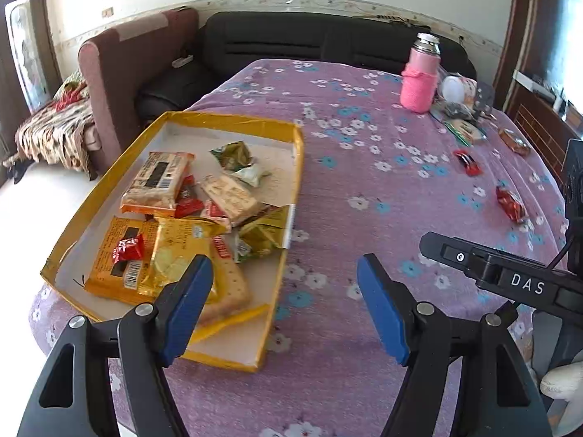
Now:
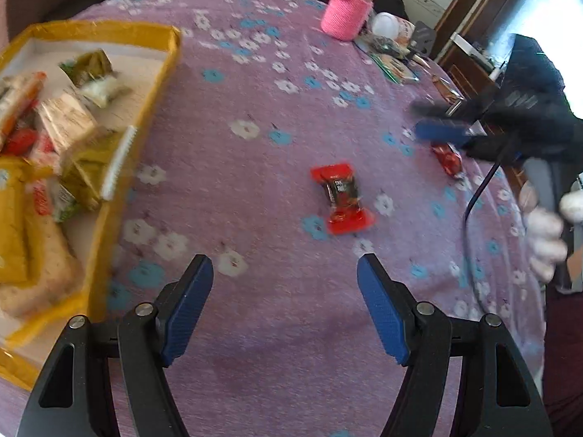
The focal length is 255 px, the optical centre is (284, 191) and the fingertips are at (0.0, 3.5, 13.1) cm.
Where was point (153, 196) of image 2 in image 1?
[301, 250]
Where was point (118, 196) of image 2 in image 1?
[286, 248]
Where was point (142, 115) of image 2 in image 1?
[295, 196]
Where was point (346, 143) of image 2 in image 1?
[429, 207]
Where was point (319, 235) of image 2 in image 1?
[412, 273]
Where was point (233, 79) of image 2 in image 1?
[343, 163]
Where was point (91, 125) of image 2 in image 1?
[254, 200]
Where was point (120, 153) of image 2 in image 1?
[289, 221]
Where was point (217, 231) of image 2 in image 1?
[346, 272]
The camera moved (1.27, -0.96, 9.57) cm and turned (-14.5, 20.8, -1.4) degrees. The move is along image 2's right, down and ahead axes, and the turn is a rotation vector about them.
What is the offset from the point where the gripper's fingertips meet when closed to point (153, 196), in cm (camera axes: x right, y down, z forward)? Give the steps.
Same point in image 1: (301, 250)
Lens distortion: too large to triangulate
Depth by eye ≈ 15.8 cm
Right of the camera ≈ -9.0 cm
Down from the camera ≈ 0.4 cm
Offset = (right, down, depth) - fingertips = (-9.0, 0.4, 15.8) - (0.0, 3.5, 13.1) = (-9.0, -3.1, 2.7) cm
Between the fingers? no
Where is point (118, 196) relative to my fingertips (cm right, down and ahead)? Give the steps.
Same point in image 1: (286, 248)
Lens distortion: too large to triangulate
Depth by eye ≈ 11.9 cm
Right of the camera ≈ -9.2 cm
Down from the camera ≈ 0.3 cm
Offset = (right, down, depth) - fingertips = (-9.2, 0.3, 11.9) - (0.0, 3.5, 13.1) = (-9.2, -3.2, -1.2) cm
Between the fingers? no
